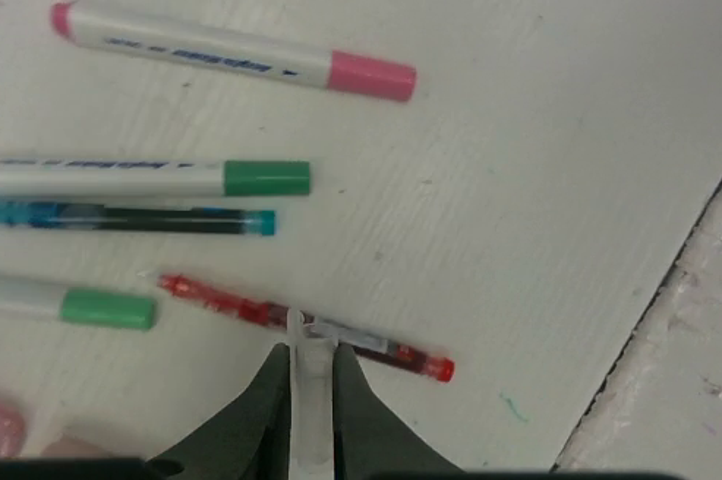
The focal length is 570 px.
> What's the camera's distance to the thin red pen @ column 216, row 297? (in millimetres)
209 millimetres.
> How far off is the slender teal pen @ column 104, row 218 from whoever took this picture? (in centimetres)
19.8 centimetres.
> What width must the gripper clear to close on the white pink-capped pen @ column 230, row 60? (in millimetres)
13 millimetres.
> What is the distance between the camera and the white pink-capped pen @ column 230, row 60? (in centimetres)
19.5 centimetres.
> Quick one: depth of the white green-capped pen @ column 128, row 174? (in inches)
7.7 inches.
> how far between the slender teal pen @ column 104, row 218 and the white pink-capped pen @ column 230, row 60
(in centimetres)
7.0 centimetres.
